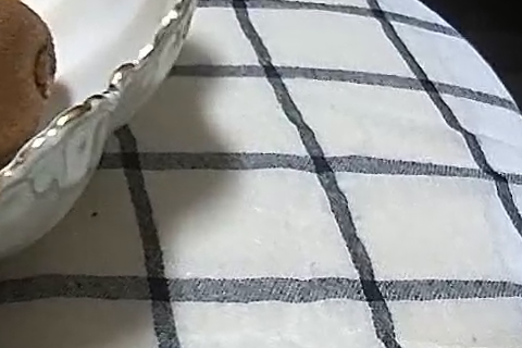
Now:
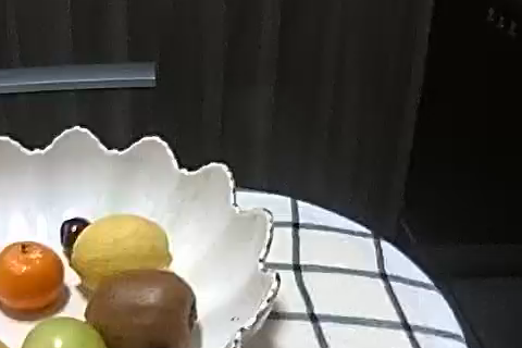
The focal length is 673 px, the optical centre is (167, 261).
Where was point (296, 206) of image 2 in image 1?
out of view
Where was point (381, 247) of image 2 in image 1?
out of view
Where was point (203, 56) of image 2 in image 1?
out of view
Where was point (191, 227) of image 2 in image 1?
out of view
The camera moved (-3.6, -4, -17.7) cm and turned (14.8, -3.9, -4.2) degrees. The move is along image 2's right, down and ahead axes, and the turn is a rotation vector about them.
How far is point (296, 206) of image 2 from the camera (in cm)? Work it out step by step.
In image 1: out of view, so can't triangulate
Estimated depth ≈ 54.5 cm
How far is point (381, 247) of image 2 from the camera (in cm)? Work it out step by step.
In image 1: out of view, so can't triangulate
Estimated depth ≈ 50.1 cm
